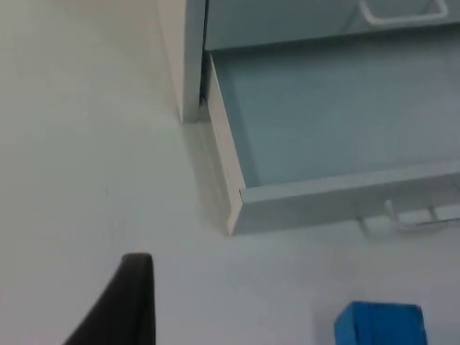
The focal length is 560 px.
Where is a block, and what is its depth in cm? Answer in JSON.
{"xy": [379, 325], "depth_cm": 38.6}
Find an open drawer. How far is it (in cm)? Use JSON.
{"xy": [330, 198], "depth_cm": 43.4}
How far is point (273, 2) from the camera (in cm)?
43.4
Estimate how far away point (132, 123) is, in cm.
54.7
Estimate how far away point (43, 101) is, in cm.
56.3
